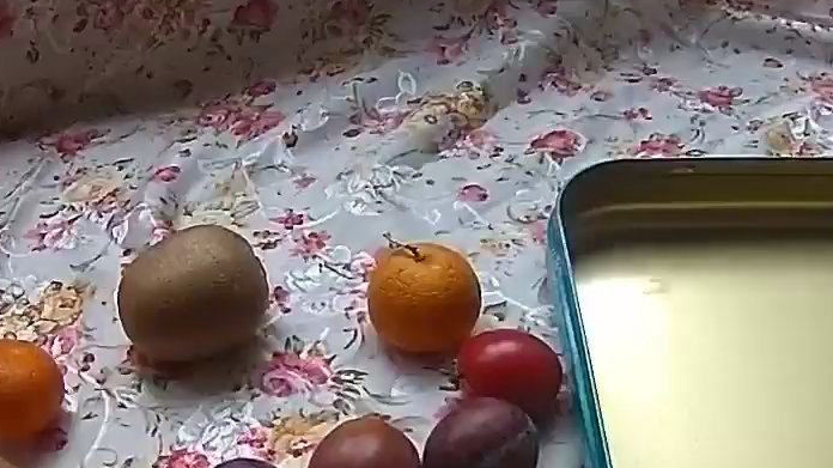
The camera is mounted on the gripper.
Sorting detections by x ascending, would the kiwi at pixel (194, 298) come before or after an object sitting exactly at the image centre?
before
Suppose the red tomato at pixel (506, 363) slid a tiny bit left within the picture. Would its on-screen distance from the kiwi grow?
no
